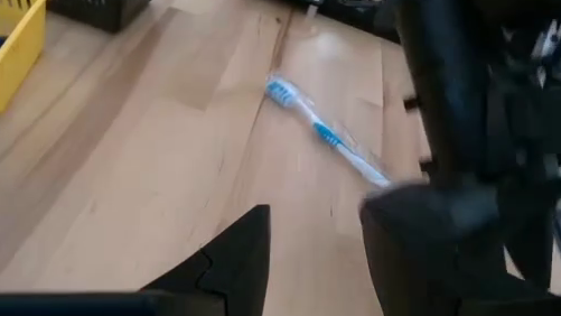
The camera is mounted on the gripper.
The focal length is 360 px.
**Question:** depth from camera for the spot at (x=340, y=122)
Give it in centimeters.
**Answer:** It's roughly 38.7 cm from the lens.

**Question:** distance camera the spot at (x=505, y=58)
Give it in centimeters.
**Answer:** Estimated at 19.3 cm.

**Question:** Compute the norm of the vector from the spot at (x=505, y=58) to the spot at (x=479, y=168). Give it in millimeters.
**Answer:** The distance is about 61 mm.

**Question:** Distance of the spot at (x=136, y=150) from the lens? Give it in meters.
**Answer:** Looks like 0.293 m.

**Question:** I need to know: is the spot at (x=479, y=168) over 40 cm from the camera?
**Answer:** no

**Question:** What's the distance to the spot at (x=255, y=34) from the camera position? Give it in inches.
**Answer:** That's 17.7 in.

